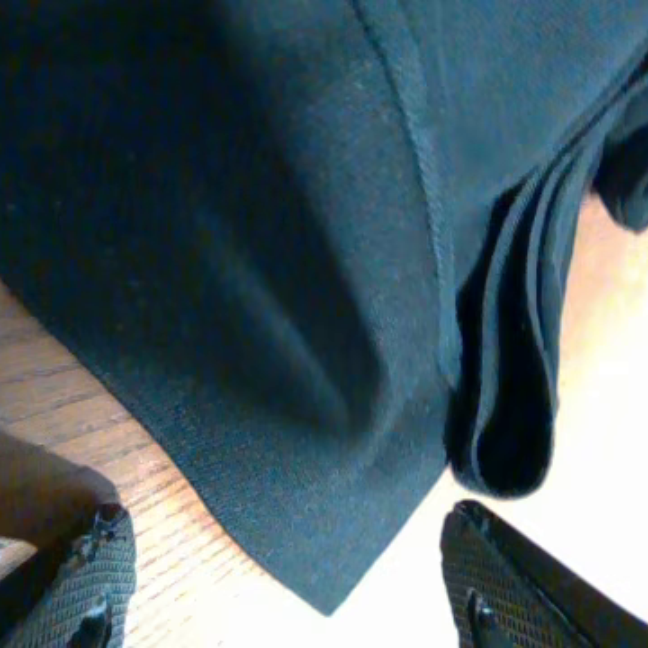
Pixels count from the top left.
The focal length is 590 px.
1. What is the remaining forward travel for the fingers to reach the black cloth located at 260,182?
2.0cm
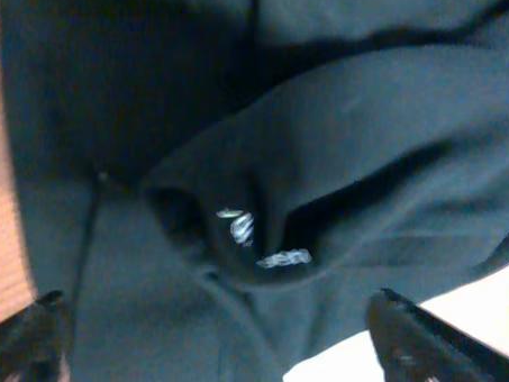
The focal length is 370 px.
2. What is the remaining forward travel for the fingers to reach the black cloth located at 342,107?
5.8cm
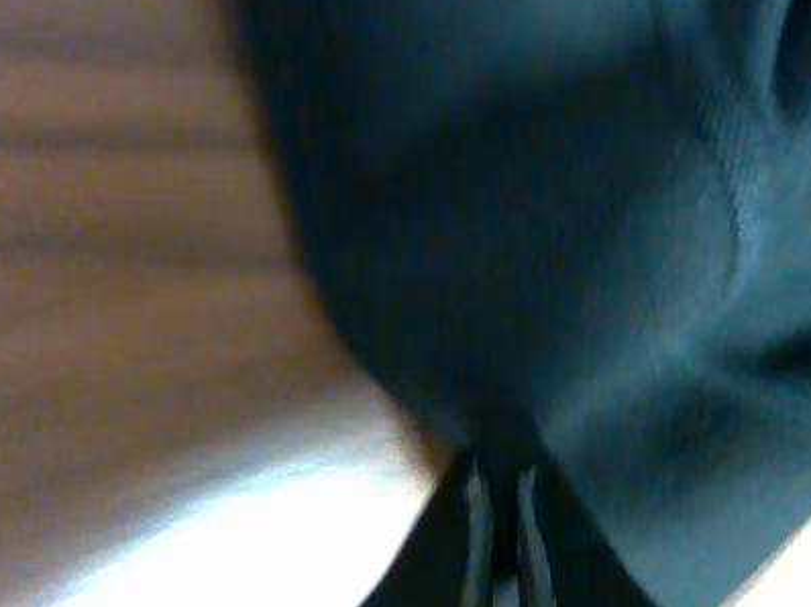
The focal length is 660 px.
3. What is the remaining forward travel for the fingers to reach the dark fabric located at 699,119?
6.4cm
